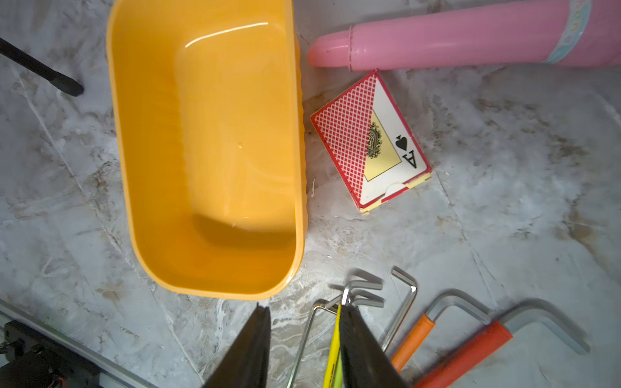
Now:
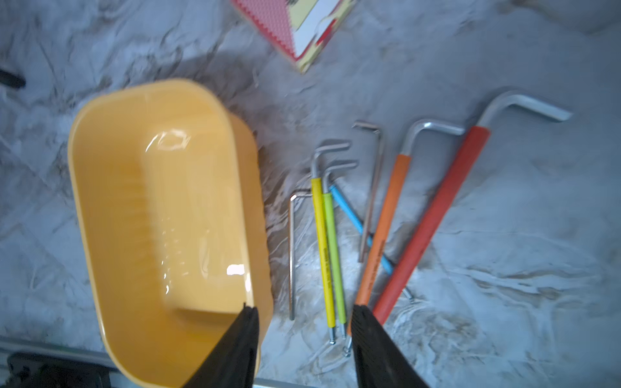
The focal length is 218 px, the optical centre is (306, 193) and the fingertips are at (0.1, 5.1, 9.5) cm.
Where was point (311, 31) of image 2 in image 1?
[381, 189]
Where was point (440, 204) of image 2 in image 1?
[452, 372]
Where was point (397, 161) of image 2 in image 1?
[422, 319]
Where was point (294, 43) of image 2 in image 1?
[361, 191]
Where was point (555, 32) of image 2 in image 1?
[598, 276]
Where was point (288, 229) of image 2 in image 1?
[304, 328]
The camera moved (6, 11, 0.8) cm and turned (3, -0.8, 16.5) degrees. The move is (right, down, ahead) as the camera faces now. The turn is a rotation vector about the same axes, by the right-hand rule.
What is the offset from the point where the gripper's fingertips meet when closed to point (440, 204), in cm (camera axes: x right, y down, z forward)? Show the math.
Match in image 1: (452, 372)
Lens distortion: small, but non-square pixels can throw off triangulation
Depth ≈ 17.7 cm
Right of the camera = (x − centre x) × depth / focal length = (440 − 306) × 17.7 / 218 = 10.9 cm
Down from the camera = (y − centre y) × depth / focal length = (204 − 193) × 17.7 / 218 = 0.9 cm
From the fingertips = (right, down, depth) − fingertips = (10.9, 0.9, 17.7) − (0.1, 5.1, 9.5) = (10.8, -4.2, 8.2) cm
Is that point where the fingertips would close? no
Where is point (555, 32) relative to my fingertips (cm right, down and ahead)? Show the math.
Match in image 1: (598, 276)
Lens distortion: small, but non-square pixels can throw off triangulation
Depth ≈ 15.8 cm
Right of the camera ≈ 18.1 cm
Down from the camera ≈ -10.9 cm
From the fingertips = (right, down, depth) − fingertips = (18.1, -10.9, 15.8) − (0.1, 5.1, 9.5) = (18.0, -16.0, 6.3) cm
Is that point where the fingertips would close? no
